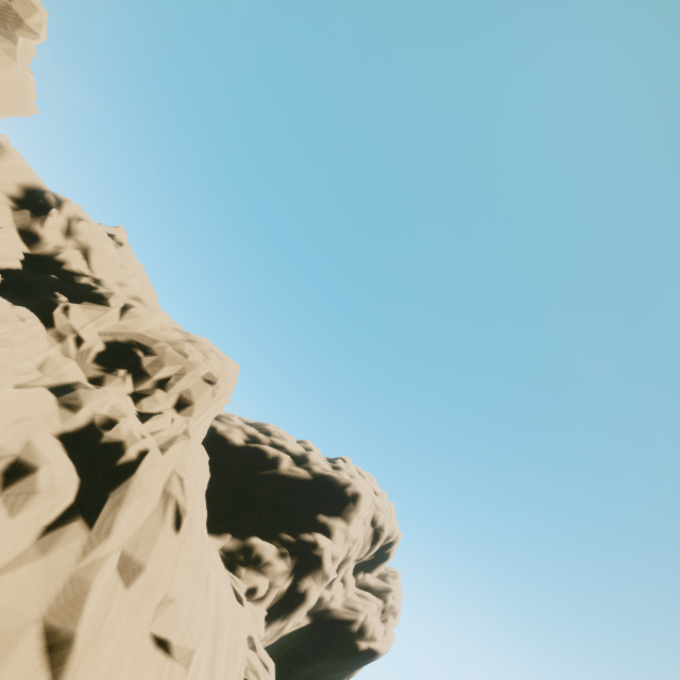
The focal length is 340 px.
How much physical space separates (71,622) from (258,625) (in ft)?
55.4

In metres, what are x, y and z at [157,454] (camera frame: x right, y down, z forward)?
(-6.43, 4.03, 11.99)

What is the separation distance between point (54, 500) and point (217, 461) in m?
20.1

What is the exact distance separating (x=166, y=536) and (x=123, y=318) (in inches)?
535

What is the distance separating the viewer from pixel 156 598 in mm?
8719

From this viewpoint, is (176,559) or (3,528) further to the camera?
(176,559)

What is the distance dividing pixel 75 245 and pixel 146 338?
10.2 metres

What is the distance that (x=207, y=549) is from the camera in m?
12.1

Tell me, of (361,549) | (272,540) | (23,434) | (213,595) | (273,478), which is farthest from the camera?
(361,549)

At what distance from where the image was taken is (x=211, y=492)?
82.7 feet

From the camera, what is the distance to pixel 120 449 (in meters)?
11.2

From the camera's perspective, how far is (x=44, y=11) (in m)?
16.6

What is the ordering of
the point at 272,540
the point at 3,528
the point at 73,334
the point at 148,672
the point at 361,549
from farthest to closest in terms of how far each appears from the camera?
the point at 361,549 → the point at 272,540 → the point at 73,334 → the point at 148,672 → the point at 3,528

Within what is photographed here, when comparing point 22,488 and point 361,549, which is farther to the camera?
point 361,549

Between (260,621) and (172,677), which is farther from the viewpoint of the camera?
(260,621)

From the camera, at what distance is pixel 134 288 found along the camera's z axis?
23047 mm

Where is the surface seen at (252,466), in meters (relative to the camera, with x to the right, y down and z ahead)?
(-7.15, 10.36, 27.73)

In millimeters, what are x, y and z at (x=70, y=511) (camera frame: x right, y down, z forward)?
(-7093, 4519, 8953)

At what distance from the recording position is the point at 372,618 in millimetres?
31906

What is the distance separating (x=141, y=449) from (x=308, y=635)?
2784 cm

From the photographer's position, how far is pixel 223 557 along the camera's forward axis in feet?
70.7

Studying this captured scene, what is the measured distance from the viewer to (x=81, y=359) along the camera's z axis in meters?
15.6

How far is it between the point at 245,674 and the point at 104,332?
1812cm
